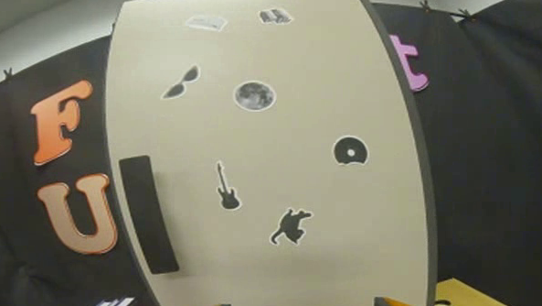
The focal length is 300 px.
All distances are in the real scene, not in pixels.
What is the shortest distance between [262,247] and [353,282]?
135mm

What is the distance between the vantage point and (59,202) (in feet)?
2.45

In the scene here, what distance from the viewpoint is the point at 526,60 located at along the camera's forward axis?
2.631 ft

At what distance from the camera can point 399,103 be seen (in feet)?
1.25

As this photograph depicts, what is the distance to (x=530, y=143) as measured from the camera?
0.81 metres

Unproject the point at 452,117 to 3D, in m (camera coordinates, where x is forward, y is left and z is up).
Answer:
(0.992, -0.681, 0.185)

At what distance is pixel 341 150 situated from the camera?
0.36 meters

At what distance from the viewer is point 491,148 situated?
37.94 inches

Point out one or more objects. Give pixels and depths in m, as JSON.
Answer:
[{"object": "pale cabinet", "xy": [292, 258], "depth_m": 0.342}, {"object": "black vertical handle", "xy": [149, 213], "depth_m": 0.309}]

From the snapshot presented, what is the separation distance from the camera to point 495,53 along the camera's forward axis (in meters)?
0.93

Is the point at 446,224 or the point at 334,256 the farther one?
the point at 446,224

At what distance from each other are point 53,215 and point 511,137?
1.64 metres

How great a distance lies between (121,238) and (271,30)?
0.74 metres

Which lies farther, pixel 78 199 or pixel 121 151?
pixel 78 199

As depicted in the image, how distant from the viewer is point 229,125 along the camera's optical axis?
0.35 meters

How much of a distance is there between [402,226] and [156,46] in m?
0.43

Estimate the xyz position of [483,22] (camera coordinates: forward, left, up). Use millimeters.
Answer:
(962, -889, 731)

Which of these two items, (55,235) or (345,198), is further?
(55,235)
